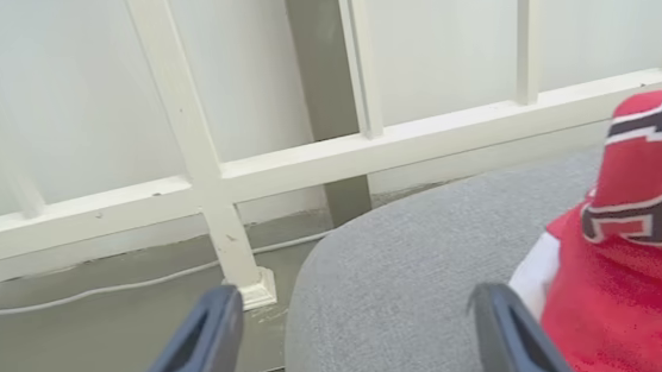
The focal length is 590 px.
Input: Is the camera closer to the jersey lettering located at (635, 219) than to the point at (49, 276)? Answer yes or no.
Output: yes
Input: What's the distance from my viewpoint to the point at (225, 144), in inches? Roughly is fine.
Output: approximately 36 in
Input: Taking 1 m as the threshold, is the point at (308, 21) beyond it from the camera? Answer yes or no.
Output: no
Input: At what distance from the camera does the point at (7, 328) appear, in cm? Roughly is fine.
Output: approximately 79 cm
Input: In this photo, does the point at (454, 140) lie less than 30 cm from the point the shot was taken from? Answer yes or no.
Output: no
